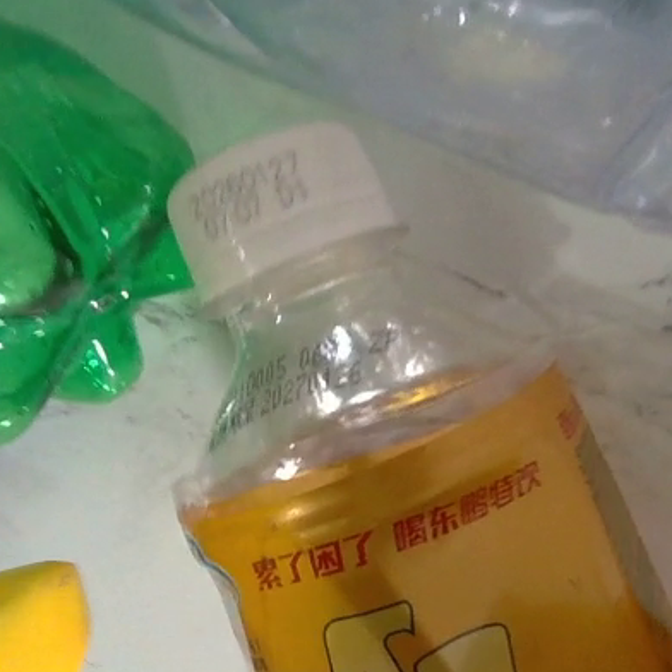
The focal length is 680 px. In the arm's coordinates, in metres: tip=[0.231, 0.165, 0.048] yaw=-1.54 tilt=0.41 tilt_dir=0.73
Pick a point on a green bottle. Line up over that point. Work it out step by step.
Green bottle: pixel (6, 180)
Spot straight below the gripper: (443, 508)
Offset right in the image ≈ -0.046 m
Offset up in the image ≈ 0.057 m
Image right, in the arm's axes = (cos(yaw), sin(yaw)) = (cos(-1.54), sin(-1.54)) = (0.031, -1.000)
Image up, in the arm's axes = (-sin(yaw), cos(yaw)) = (1.000, 0.031)
Move = offset right × image right + offset up × image up = -0.046 × (0.031, -1.000) + 0.057 × (1.000, 0.031) = (0.056, 0.048) m
New position = tip + move = (0.231, 0.165) + (0.056, 0.048) = (0.287, 0.213) m
Distance to move = √(0.056² + 0.048²) = 0.074 m
Already lined up (within 0.02 m)? 0.074 ≥ 0.02, so no
